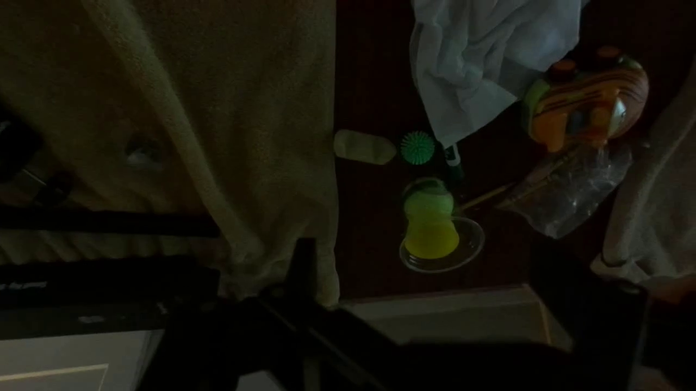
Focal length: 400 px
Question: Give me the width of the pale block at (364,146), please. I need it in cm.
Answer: Around 3.3 cm across.

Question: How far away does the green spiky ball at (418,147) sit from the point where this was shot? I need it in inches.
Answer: 17.7 in.

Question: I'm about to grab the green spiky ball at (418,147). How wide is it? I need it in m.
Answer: Roughly 0.039 m.

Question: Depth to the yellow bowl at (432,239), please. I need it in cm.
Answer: Approximately 45.2 cm.

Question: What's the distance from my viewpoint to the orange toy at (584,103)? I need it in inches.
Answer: About 15.6 in from the camera.

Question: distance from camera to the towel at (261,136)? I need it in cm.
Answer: Roughly 43.3 cm from the viewpoint.

